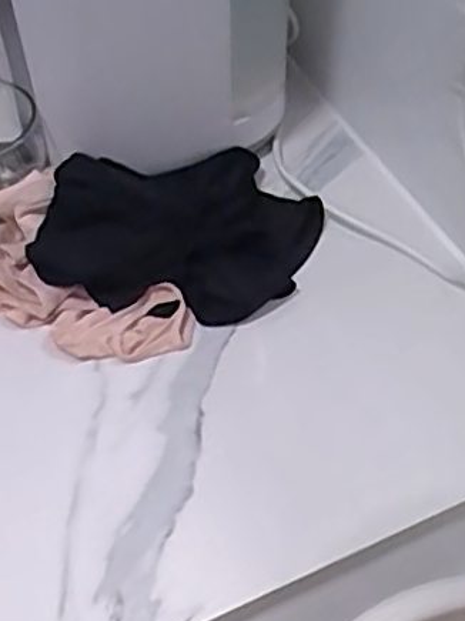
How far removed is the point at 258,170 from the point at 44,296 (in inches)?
9.33

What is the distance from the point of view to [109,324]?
63.1 centimetres

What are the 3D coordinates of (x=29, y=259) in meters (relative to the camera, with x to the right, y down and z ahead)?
(-0.163, -0.041, 0.640)

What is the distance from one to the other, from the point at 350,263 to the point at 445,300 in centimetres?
8.6

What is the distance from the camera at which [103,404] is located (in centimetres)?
59.8

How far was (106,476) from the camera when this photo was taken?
564mm

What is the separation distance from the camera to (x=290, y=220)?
703 millimetres

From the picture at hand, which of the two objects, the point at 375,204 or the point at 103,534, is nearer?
the point at 103,534

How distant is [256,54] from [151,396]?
0.307 m

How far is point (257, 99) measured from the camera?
2.363 feet

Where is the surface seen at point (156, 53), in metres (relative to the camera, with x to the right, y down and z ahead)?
(-0.061, -0.206, 0.653)

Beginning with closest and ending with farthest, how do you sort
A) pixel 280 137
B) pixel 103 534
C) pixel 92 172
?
pixel 103 534 → pixel 92 172 → pixel 280 137

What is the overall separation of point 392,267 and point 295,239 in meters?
0.087

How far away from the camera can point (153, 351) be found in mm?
630

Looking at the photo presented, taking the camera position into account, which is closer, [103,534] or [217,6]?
[103,534]

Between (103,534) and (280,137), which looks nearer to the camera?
(103,534)

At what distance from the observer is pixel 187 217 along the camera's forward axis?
670 mm

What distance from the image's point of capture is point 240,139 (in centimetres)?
73.6

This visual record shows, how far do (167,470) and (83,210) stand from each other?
0.218 metres

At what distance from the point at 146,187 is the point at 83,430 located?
0.222 meters

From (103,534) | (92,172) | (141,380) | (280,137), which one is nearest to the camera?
(103,534)

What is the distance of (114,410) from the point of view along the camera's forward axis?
596mm

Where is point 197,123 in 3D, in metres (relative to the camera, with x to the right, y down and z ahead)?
(-0.031, -0.164, 0.708)
